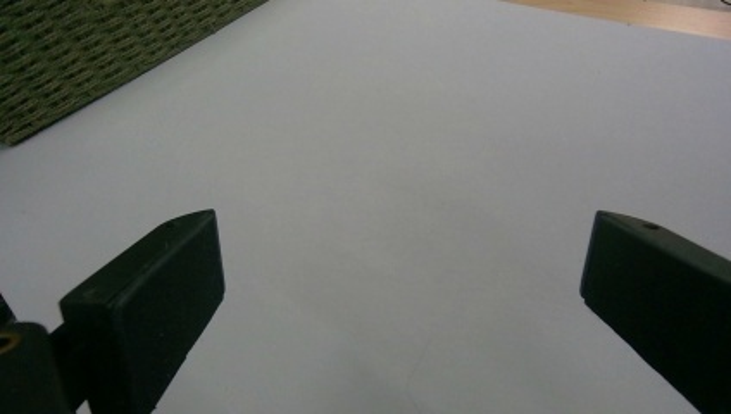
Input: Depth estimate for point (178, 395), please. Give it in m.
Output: 0.196 m.
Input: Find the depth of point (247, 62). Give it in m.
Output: 0.391 m.
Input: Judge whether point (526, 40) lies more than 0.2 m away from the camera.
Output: Yes.
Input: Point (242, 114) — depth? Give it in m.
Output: 0.338 m.
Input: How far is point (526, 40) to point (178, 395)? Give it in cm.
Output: 39.5 cm.
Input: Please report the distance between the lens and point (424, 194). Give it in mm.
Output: 257 mm.
